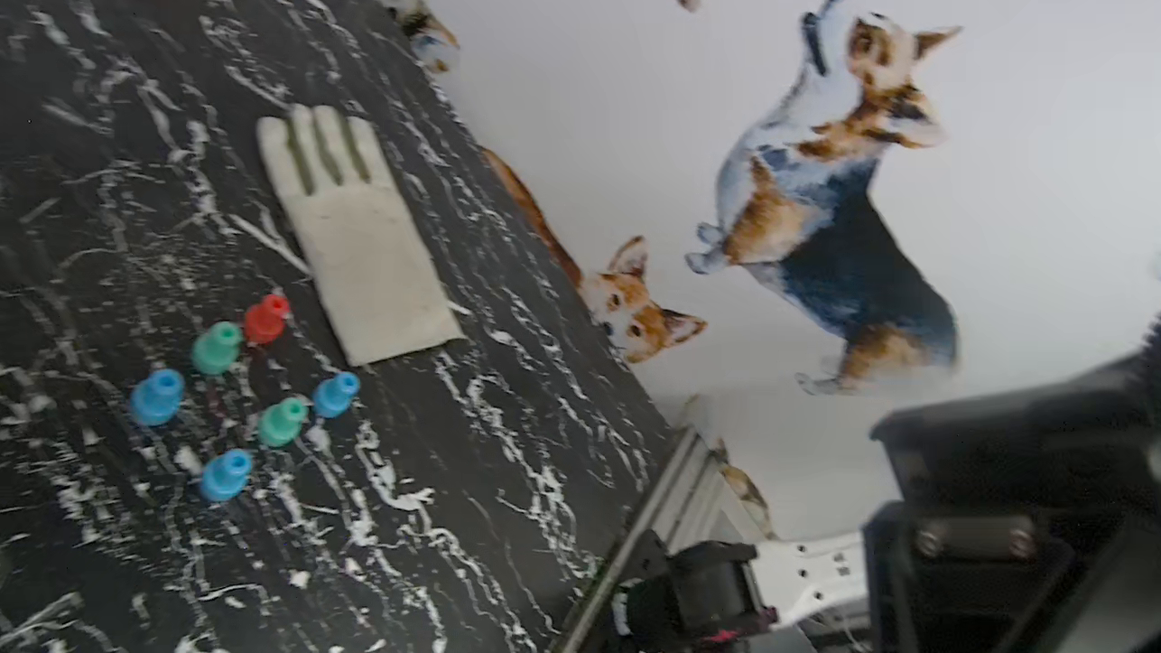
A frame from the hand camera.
The estimated depth of the pale glove at 356,234 from the camera is 56.4 centimetres.
Lengthwise, the pale glove at 356,234 comes in at around 24.6 centimetres.
